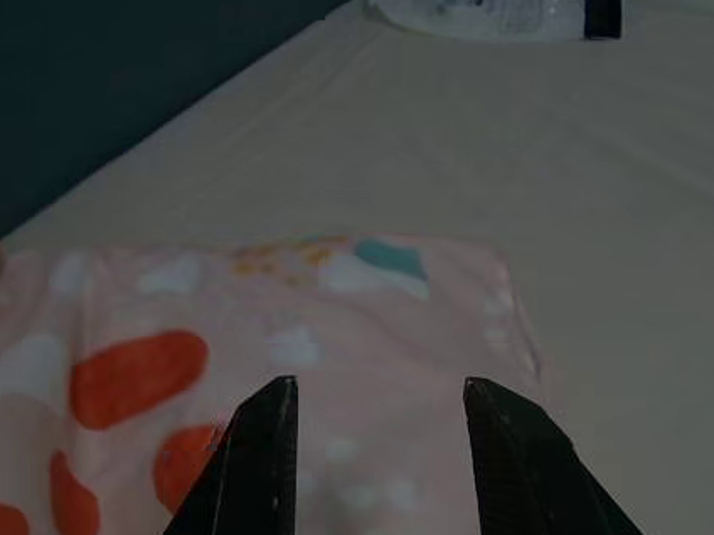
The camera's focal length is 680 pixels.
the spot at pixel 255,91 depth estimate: 789 millimeters.
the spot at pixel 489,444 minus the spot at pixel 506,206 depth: -503 millimeters.
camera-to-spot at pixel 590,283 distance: 520 millimeters.
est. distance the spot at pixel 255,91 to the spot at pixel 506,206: 345 millimeters.
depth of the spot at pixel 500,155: 661 millimeters.
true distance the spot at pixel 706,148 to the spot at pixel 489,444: 636 millimeters.
